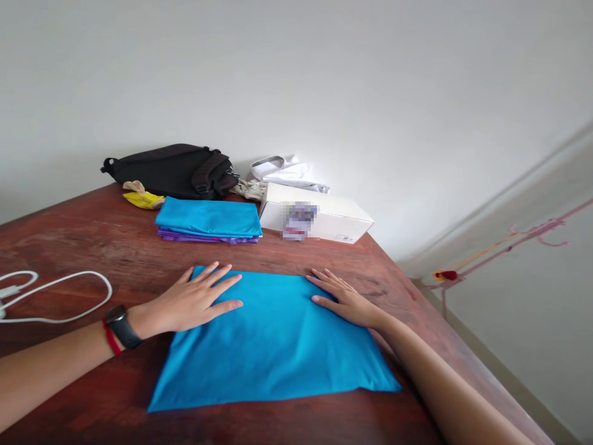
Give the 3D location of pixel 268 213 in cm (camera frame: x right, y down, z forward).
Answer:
(-8.7, -3.5, 57.6)

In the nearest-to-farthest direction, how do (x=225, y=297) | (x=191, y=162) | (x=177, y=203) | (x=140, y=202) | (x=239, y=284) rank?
(x=225, y=297) → (x=239, y=284) → (x=177, y=203) → (x=140, y=202) → (x=191, y=162)

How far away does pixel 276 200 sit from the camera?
1.848 ft

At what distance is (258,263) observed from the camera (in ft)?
1.51

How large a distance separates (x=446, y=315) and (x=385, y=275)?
4.421 feet

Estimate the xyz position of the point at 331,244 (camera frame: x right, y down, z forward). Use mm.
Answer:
(106, 93, 647)

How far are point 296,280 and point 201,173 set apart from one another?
1.828ft

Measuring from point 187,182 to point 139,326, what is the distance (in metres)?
0.57

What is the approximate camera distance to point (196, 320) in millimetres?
266

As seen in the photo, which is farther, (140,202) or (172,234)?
(140,202)

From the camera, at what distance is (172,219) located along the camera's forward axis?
37.6 cm

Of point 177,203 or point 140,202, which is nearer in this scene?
point 177,203

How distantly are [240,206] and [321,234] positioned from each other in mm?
278

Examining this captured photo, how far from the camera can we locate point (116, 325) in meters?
0.20

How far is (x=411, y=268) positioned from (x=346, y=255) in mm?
1381

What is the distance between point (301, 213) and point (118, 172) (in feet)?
2.06

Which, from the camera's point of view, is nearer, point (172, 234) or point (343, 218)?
point (172, 234)

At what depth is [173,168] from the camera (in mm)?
610

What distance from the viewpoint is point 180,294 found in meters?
0.28

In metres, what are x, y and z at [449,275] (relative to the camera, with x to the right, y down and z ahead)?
(0.951, 0.441, 1.420)

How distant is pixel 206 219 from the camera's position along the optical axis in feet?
1.43

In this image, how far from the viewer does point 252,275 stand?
406mm

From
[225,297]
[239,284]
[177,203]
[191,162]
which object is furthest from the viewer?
[191,162]
